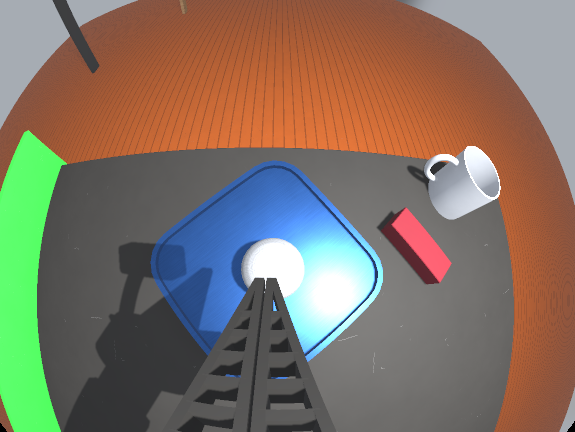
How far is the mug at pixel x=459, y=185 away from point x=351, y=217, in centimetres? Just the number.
16.8
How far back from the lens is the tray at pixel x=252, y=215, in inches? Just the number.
11.1
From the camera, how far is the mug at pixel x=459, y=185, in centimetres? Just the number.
24.6
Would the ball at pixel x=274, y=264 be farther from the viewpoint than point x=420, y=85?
no
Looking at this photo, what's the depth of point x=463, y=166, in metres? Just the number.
0.232
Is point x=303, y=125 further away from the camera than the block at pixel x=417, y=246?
yes
